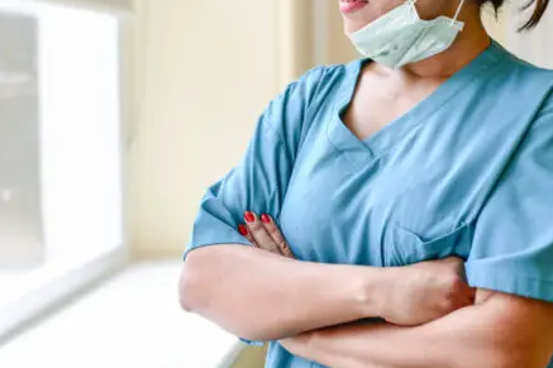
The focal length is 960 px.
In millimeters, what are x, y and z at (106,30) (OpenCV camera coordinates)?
(-447, -403, 2507)

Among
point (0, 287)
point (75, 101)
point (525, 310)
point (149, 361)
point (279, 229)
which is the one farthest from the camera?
point (75, 101)

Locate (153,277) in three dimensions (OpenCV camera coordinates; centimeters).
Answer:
(-31, 24, 244)

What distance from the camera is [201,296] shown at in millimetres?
1266

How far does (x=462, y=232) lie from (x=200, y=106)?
1.59 m

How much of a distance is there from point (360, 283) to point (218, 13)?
160 cm

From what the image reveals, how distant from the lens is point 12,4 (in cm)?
202

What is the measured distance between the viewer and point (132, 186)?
2.66 meters

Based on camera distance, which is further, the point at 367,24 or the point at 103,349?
the point at 103,349

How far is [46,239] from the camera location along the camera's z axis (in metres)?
2.51

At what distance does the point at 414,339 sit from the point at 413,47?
0.37 metres

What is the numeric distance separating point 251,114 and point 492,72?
146 centimetres

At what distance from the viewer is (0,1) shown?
1.90 metres

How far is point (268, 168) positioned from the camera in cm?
134

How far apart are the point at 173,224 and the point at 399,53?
1.54m

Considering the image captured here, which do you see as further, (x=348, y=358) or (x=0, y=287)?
(x=0, y=287)

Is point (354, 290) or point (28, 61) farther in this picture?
point (28, 61)

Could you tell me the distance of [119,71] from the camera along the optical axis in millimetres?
2503

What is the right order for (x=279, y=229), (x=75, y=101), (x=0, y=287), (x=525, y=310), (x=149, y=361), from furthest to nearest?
(x=75, y=101) → (x=0, y=287) → (x=149, y=361) → (x=279, y=229) → (x=525, y=310)

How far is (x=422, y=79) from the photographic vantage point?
126cm

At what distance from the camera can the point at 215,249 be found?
4.18 feet

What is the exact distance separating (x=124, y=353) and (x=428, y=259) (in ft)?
2.79

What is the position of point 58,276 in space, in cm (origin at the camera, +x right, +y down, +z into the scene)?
(-50, 21, 221)
